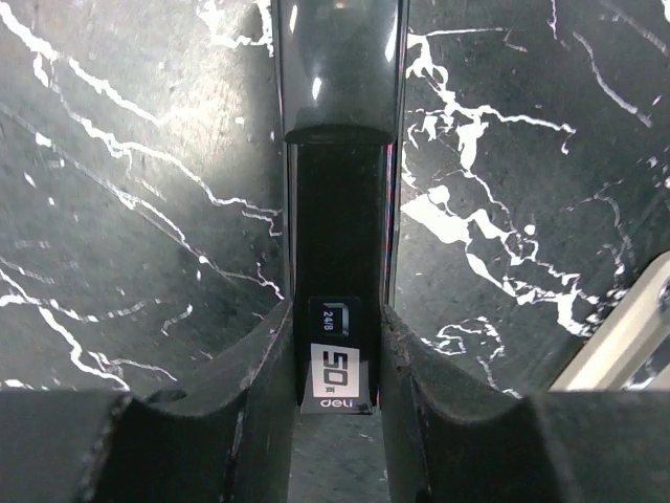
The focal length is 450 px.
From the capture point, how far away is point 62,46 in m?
0.135

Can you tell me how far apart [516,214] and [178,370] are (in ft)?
0.462

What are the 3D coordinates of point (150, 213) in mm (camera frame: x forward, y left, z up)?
(147, 60, 12)

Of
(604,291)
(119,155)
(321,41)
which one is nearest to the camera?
(321,41)

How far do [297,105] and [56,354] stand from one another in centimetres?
11.3

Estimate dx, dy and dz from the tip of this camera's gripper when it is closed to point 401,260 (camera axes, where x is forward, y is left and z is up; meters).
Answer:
(0.021, -0.025, 0.016)

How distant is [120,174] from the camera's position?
144mm

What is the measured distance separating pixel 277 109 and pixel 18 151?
0.261 ft

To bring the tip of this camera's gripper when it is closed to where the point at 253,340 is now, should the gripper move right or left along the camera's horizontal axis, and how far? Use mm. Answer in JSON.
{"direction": "left", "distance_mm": 20}

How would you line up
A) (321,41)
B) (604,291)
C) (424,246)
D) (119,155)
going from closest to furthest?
(321,41)
(119,155)
(424,246)
(604,291)

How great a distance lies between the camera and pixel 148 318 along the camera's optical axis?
152mm

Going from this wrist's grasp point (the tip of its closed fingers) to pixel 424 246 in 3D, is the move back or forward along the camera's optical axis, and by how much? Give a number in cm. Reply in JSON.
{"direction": "forward", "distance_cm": 2.3}

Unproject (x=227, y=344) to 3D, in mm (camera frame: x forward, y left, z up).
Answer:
(160, 38, -33)

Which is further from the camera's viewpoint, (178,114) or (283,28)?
(178,114)

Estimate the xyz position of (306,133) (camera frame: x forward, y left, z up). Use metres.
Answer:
(0.108, 0.007, 0.028)

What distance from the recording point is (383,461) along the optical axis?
18.2 centimetres

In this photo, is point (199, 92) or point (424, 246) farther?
point (424, 246)

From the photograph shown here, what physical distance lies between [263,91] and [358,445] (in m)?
0.137

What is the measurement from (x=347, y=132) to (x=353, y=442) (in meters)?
0.125

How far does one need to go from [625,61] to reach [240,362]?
0.633 ft

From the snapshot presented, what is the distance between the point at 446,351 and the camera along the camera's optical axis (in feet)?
0.596

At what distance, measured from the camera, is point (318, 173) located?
10.9 centimetres

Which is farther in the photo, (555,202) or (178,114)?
(555,202)

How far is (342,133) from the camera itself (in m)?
0.108

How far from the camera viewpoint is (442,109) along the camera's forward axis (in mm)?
166

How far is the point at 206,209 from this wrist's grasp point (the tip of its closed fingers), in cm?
5.4

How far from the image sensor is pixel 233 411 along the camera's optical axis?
0.203ft
